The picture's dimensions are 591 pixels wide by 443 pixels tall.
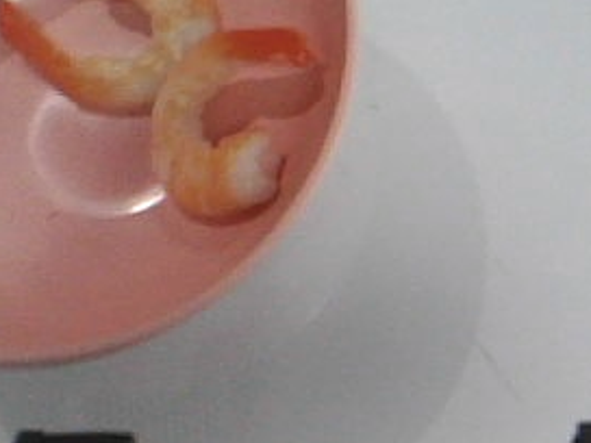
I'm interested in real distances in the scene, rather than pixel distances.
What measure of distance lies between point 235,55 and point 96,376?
3.38 inches

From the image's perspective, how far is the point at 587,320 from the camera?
257mm

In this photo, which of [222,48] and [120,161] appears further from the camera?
[120,161]

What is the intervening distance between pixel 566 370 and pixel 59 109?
0.462 feet

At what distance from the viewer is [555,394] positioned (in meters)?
0.254

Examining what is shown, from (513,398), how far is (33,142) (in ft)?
0.440

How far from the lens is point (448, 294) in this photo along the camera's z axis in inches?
10.29

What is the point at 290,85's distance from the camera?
24.1 centimetres

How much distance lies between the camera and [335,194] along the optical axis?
268mm

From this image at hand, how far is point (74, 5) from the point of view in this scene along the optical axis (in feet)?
0.885

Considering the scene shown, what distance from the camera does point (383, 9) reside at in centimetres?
27.6

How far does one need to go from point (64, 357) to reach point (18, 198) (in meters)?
0.071

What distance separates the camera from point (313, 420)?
0.848ft

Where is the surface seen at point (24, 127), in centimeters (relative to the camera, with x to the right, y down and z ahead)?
(-6.8, -2.4, 27.1)

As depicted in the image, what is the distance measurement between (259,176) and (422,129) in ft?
0.168

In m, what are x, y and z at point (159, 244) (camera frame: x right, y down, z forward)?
(-0.033, 0.006, 0.265)

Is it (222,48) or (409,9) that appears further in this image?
(409,9)

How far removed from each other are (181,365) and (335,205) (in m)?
0.055

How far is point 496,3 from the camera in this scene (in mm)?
274

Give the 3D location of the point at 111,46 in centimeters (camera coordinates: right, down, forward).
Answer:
(-4.6, -4.4, 27.0)
